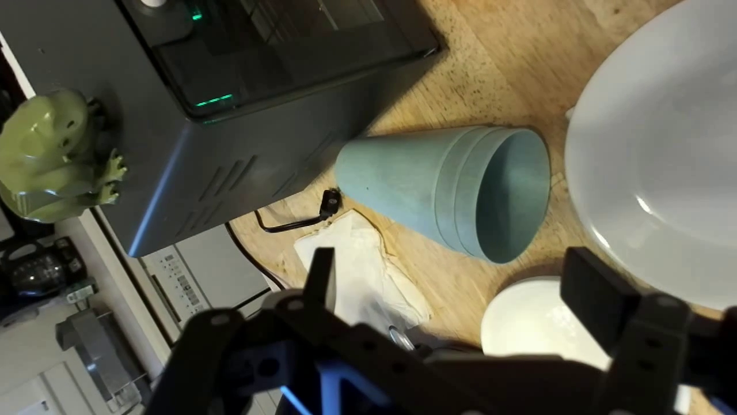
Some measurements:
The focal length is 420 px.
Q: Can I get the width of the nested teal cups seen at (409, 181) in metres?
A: 0.079 m
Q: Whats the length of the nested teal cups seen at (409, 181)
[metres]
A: 0.167 m
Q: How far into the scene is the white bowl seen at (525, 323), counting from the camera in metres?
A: 0.345 m
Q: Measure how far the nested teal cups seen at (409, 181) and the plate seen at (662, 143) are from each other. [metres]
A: 0.150 m
